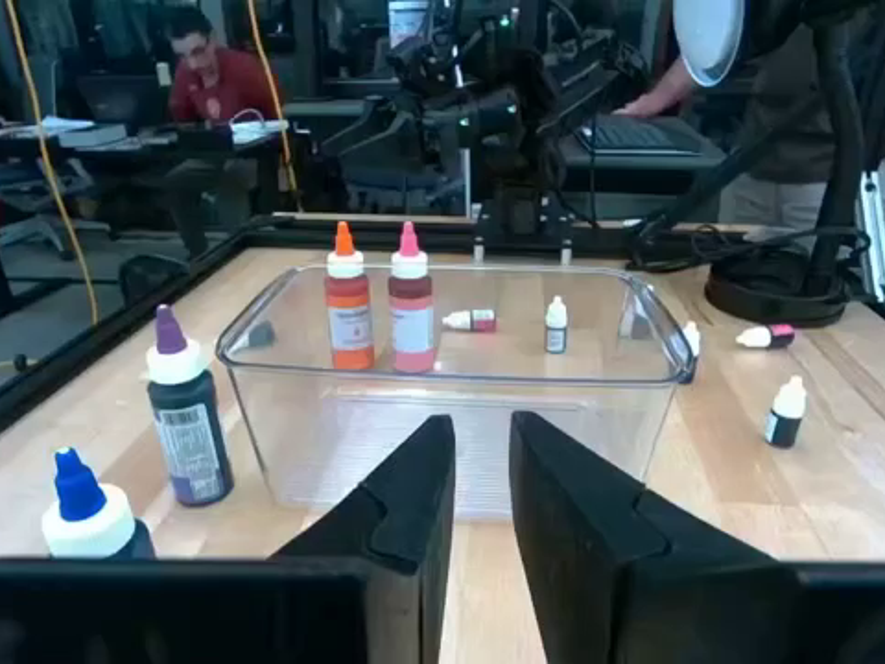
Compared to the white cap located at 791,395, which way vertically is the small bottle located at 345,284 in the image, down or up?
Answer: Up.
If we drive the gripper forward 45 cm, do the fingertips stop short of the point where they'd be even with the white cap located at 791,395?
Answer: No.
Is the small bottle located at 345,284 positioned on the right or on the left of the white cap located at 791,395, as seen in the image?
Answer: Left.
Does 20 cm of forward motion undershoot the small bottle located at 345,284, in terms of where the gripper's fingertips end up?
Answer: Yes.
